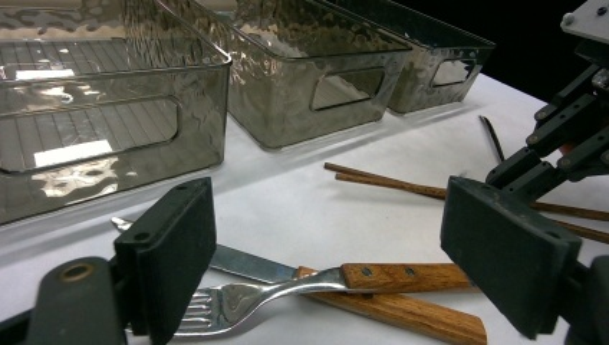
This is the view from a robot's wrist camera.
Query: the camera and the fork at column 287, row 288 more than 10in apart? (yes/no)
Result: No
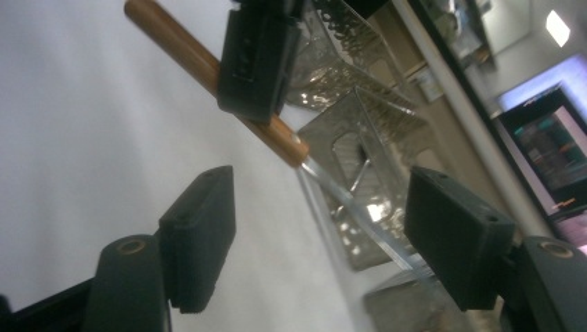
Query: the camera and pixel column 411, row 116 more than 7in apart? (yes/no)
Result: Yes
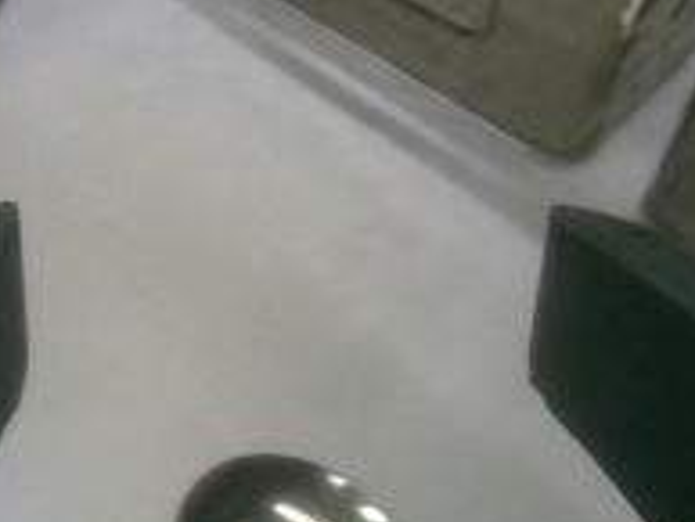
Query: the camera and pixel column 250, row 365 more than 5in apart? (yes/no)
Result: Yes
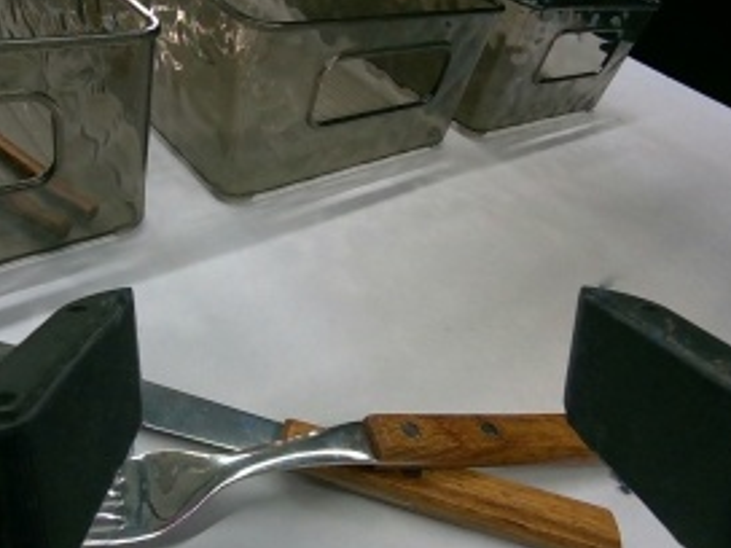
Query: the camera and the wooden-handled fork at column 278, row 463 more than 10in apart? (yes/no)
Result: No
